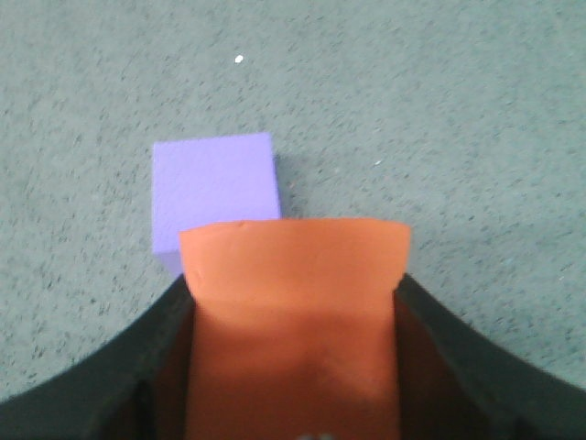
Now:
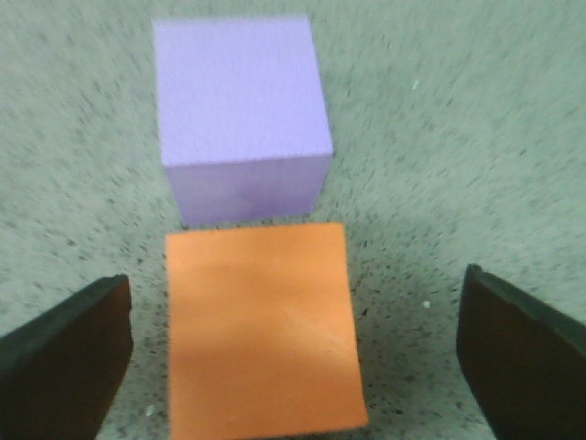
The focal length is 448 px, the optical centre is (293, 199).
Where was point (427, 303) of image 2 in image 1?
hidden
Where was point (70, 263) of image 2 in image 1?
[93, 318]
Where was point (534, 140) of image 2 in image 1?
[480, 207]
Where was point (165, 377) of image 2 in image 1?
hidden
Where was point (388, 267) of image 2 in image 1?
hidden
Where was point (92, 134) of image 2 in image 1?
[115, 214]
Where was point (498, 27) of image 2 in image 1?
[451, 110]
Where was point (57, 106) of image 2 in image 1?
[89, 193]
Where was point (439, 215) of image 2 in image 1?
hidden
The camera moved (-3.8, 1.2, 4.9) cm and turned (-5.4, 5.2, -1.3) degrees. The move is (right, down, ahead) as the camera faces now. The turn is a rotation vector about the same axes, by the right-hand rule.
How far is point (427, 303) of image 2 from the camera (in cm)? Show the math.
Match in image 1: hidden, so can't triangulate
Estimated depth ≈ 20.4 cm
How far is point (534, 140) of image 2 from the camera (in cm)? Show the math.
Match in image 1: (480, 207)
Lens distortion: small
With the camera's turn undone = (480, 207) rotated by (5.4, -5.2, 1.3) degrees = (434, 169)
Parallax in x = 434 − 534 = -100 px
Pixels from centre = 434 − 293 = 141 px
Depth = (focal length × move right − pixels from centre × move ahead) ÷ parallax = (448 × (-3.8) − 141 × 4.9) ÷ (-100) = (-1702.4 − 690.9) ÷ (-100) = -2393.3 ÷ (-100) = 23.9 cm
